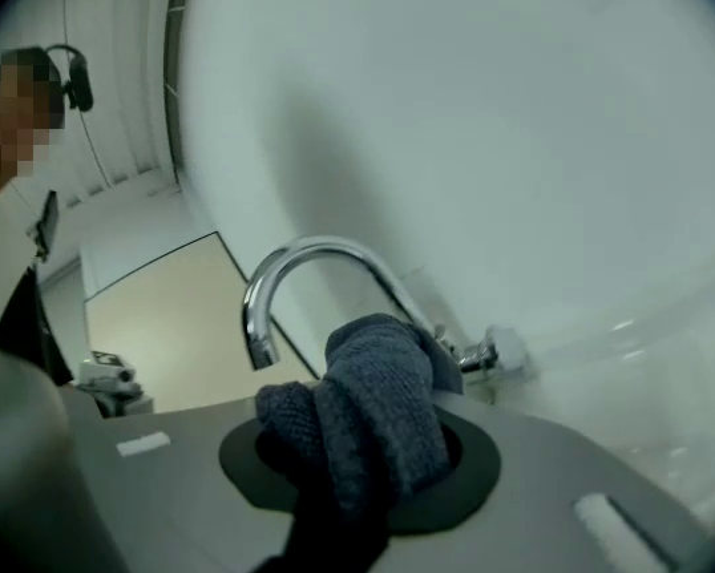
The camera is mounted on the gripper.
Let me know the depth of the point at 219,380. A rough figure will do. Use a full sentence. The point at 219,380 is at a depth of 73 cm.
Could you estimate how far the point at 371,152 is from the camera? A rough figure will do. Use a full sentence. The depth of the point at 371,152 is 21 cm.
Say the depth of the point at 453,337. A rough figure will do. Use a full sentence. The camera depth at the point at 453,337 is 26 cm.
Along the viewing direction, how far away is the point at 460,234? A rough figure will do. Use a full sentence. The point at 460,234 lies at roughly 19 cm from the camera.
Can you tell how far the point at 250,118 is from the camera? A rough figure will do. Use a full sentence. The depth of the point at 250,118 is 34 cm.
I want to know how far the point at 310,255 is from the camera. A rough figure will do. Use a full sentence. Relative to the camera, the point at 310,255 sits at a depth of 17 cm.
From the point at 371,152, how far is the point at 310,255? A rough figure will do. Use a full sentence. A straight line from the point at 371,152 to the point at 310,255 would be 15 cm long.
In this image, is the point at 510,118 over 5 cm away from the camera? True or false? True
